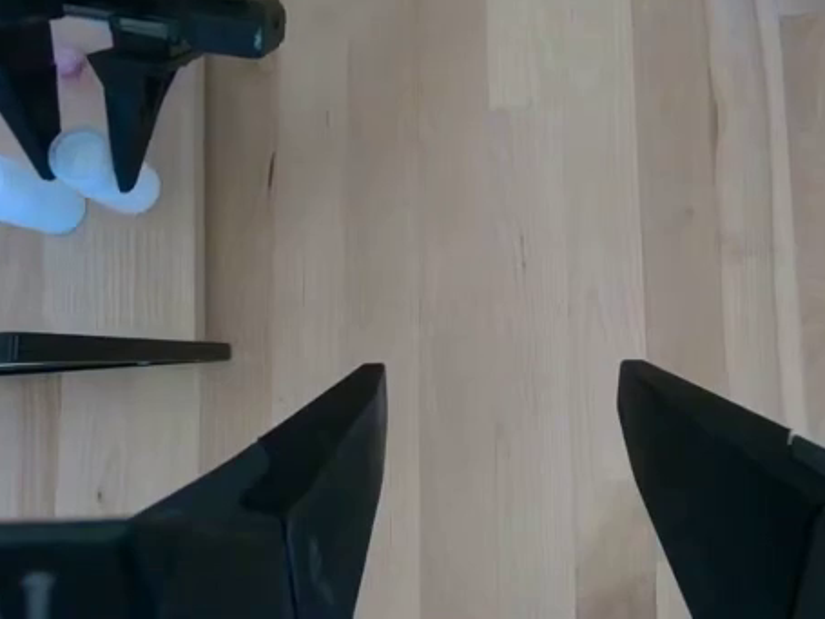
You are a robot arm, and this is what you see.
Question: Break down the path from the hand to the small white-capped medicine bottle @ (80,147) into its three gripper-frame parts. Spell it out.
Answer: left: one hundred ninety-one millimetres; up: twenty-one millimetres; forward: one hundred ninety-one millimetres

